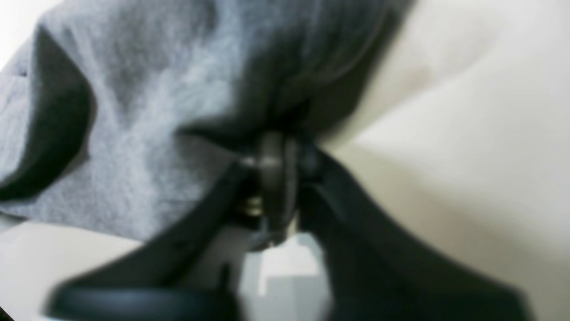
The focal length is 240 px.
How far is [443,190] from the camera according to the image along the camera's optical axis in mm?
120

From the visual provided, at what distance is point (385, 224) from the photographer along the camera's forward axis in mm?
65

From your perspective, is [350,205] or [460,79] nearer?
[350,205]

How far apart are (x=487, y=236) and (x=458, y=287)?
0.091m

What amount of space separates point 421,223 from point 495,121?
0.059m

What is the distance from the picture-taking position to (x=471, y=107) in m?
0.114

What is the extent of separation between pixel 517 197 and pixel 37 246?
1.221 feet

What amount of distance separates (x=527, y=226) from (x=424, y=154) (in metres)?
0.053

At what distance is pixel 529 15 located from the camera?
105 millimetres

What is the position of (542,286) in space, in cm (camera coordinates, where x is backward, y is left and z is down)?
(-10.5, -11.3, 5.5)

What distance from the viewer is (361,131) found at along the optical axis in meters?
0.129

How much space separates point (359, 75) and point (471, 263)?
0.106m

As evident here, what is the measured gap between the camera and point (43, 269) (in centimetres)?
22.9

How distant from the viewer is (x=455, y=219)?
0.387 ft

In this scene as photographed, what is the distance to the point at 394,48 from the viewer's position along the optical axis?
12.0 centimetres

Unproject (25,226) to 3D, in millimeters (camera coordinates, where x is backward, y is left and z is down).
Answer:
(-237, 257, 65)

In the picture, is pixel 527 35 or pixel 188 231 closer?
pixel 188 231

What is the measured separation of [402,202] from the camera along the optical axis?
0.413ft

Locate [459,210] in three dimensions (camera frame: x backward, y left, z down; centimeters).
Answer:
(-11.7, -8.4, 2.4)

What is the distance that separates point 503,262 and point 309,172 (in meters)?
0.103
